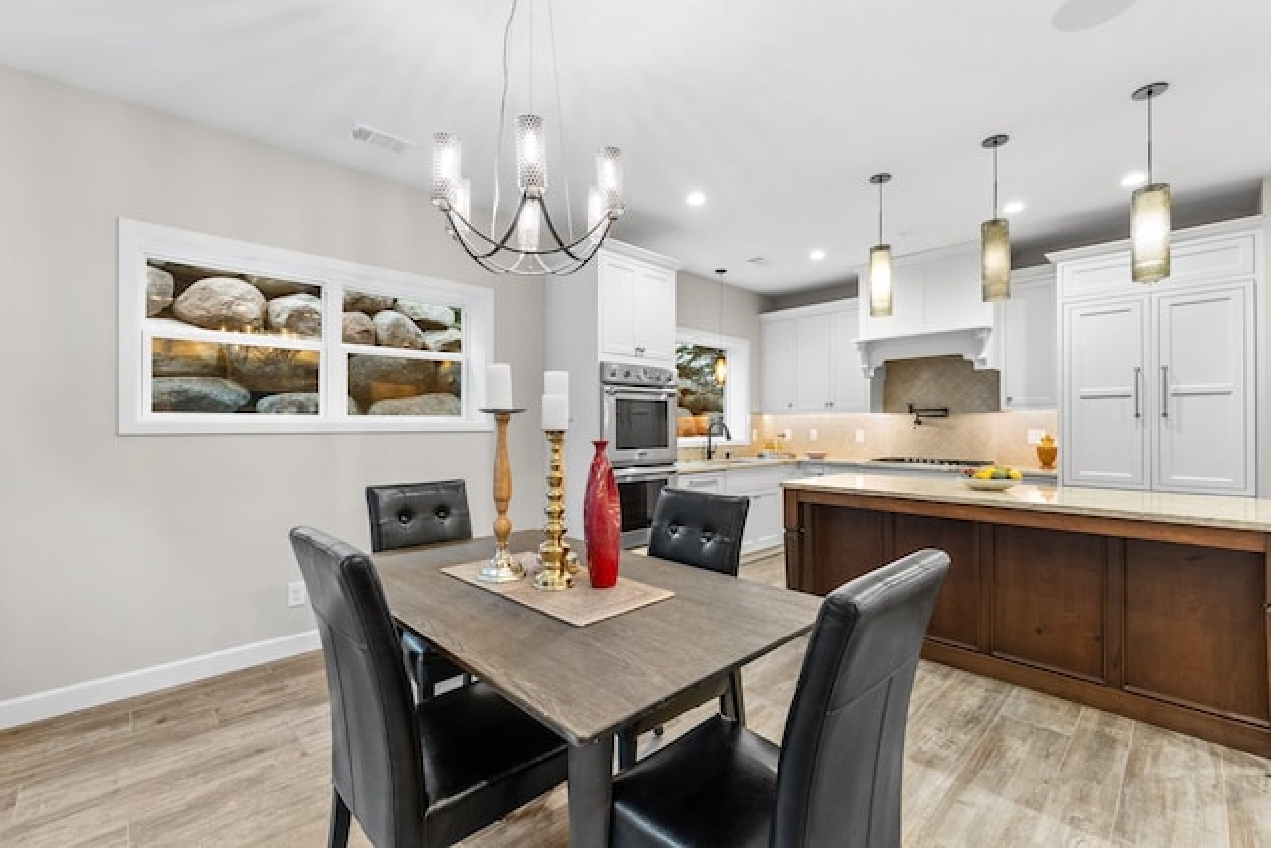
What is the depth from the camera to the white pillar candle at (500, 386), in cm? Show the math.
Opposite edges: (500, 363), (499, 410)
True size across the view ≈ 14.4 cm
Apparent size = sqrt((500 - 499)^2 + (410 - 363)^2) = 47 px
Focal length ≈ 580 px
Distance = focal length * true size / apparent size = 580 * 14.4 / 47 = 177.7 cm
